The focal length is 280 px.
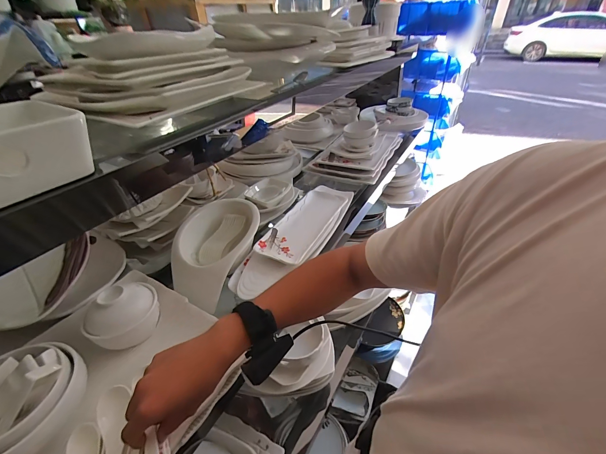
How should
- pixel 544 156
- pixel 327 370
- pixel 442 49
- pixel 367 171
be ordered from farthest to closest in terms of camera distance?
1. pixel 442 49
2. pixel 367 171
3. pixel 327 370
4. pixel 544 156

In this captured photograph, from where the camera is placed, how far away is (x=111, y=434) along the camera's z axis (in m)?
0.334

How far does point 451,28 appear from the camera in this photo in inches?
68.91

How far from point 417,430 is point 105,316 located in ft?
1.441

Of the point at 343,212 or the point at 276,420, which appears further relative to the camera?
the point at 276,420

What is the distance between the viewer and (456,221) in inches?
10.06

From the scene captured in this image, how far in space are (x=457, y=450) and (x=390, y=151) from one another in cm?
96.8

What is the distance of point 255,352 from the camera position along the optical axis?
1.180 ft

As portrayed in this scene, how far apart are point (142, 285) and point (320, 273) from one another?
0.321m

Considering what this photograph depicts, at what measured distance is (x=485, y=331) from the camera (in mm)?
204

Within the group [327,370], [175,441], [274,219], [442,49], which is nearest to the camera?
[175,441]

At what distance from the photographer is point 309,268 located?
0.404 m

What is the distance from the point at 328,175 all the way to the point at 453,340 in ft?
2.501

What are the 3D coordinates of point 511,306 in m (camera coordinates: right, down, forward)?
(0.141, 0.054, 0.191)

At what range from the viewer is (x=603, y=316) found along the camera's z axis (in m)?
0.143

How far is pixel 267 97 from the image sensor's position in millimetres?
564

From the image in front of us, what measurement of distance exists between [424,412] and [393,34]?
4.063ft

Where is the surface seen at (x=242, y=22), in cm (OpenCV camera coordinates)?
(-12.0, -40.6, 56.0)

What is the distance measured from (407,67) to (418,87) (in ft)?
0.674

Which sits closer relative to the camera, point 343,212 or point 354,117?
point 343,212

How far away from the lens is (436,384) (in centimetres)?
24.8

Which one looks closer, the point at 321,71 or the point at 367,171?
the point at 321,71

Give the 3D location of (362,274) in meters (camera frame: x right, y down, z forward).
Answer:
(0.087, 0.069, 0.409)
